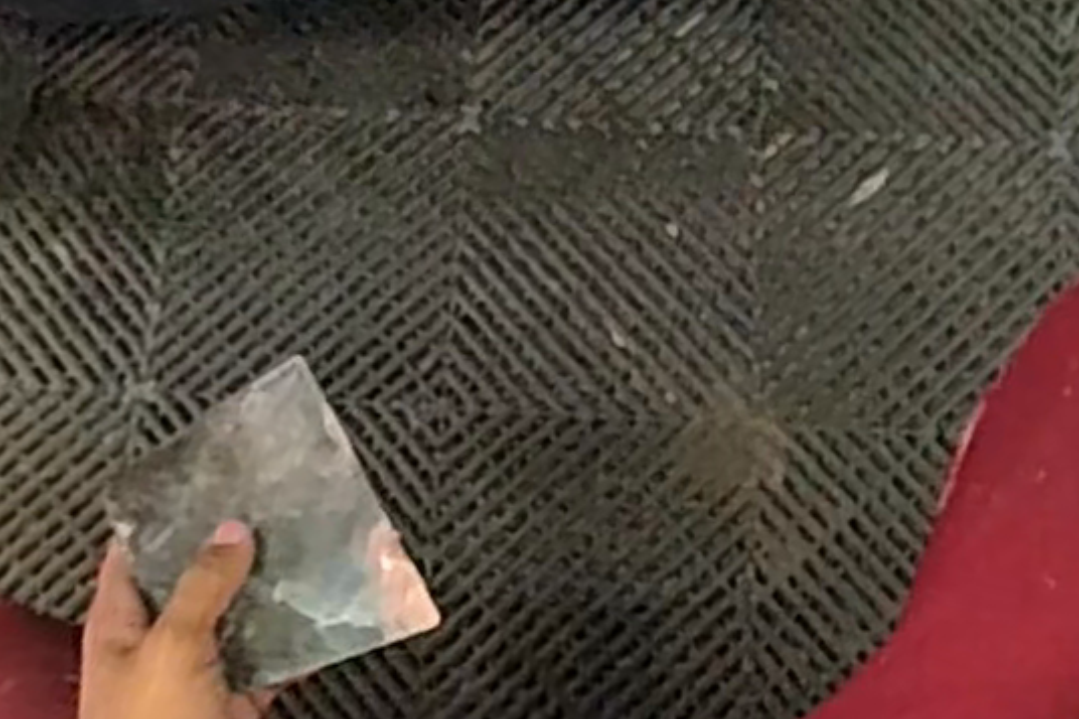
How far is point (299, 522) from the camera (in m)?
0.571
